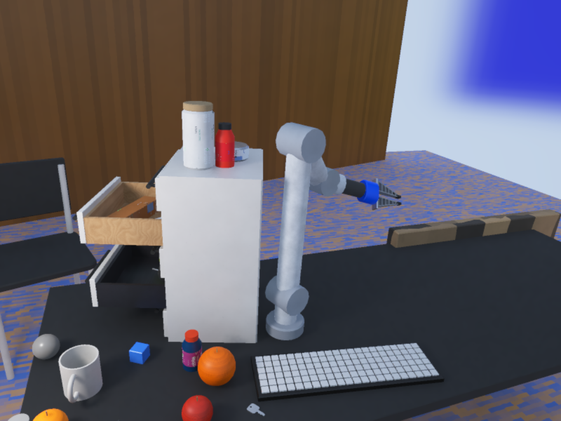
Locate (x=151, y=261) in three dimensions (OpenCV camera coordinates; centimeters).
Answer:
(-38.3, 15.0, 124.9)

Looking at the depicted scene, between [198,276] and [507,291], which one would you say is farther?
[507,291]

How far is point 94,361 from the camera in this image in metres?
0.87

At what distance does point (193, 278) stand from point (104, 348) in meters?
0.28

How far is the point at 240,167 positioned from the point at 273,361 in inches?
18.23

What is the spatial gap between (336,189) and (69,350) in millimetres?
758

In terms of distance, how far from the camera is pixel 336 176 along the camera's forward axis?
1.17 m

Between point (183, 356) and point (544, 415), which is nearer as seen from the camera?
point (183, 356)

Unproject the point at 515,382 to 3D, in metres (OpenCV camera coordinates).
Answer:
(0.566, 0.414, 1.016)

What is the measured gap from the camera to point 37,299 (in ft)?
7.84

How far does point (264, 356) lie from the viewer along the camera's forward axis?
100.5 centimetres

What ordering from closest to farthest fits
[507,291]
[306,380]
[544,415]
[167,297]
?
[306,380], [167,297], [507,291], [544,415]

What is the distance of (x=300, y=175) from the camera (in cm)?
95.4

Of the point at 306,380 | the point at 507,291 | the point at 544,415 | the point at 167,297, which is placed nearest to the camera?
the point at 306,380

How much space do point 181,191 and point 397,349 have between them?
2.149 feet

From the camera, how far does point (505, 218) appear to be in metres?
1.82

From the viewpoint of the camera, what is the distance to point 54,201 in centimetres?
208.1

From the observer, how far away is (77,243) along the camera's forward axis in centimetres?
206.0

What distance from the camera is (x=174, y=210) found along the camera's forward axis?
0.94 m

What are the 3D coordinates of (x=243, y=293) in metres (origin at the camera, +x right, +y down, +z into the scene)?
(-0.089, 0.201, 1.021)

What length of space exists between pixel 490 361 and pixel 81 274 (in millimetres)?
2400

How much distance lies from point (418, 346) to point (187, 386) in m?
0.57
